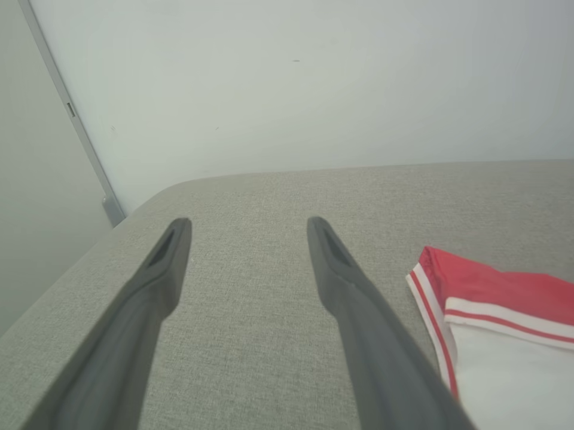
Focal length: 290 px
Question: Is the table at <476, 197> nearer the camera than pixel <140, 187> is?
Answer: yep

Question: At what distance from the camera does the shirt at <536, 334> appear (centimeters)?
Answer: Roughly 19.6 centimeters.

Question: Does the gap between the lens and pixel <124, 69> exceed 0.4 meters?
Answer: yep

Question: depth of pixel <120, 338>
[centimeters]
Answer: Roughly 6.6 centimeters.

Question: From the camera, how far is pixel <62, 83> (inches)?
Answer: I'd say 27.2 inches.

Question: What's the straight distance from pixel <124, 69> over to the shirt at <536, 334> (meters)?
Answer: Somewhere around 0.831 meters.

